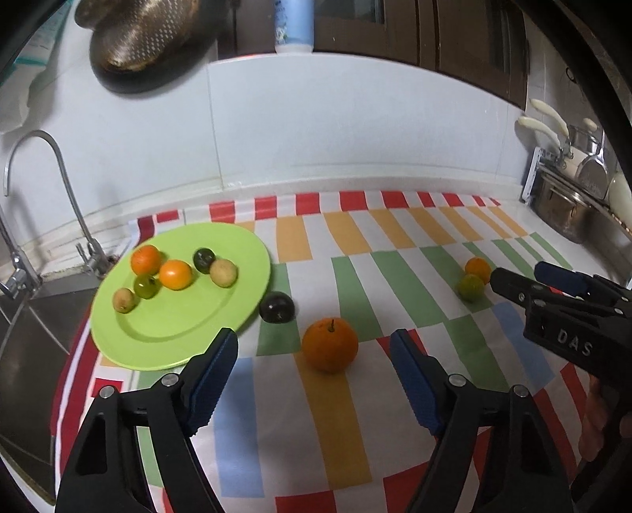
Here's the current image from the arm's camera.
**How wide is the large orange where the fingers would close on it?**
roughly 4.0 centimetres

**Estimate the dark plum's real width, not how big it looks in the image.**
roughly 3.0 centimetres

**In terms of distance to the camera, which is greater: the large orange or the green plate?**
the green plate

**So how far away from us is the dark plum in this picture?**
roughly 19.4 centimetres

